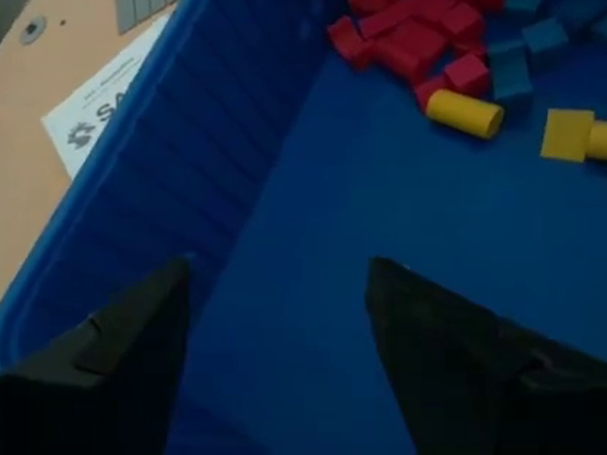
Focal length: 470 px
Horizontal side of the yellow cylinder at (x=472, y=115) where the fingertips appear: left
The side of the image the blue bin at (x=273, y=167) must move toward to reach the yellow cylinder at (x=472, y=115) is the right.
